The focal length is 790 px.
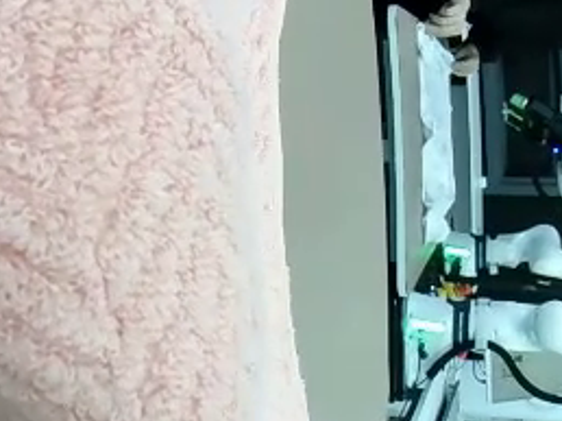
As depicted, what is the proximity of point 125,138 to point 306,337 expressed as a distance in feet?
1.276

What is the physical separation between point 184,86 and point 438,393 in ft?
6.611

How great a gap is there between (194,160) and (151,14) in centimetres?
2.3

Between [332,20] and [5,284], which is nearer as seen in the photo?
[5,284]

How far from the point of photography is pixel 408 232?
160.3 centimetres

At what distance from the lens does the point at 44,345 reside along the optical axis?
10.8 centimetres

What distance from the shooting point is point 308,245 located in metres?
0.500

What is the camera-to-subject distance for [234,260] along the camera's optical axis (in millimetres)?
122

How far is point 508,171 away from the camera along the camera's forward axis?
4158 millimetres

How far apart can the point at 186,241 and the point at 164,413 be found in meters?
0.026

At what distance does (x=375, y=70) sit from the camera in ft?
2.445

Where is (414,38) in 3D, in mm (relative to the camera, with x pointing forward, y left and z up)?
(1754, -306, 392)

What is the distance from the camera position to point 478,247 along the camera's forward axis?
8.109ft

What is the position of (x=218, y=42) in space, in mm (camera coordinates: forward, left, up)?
(124, 9, 27)

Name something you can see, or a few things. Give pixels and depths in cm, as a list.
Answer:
- towel (62, 179): 10.9 cm

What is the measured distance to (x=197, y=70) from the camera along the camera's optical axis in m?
0.121
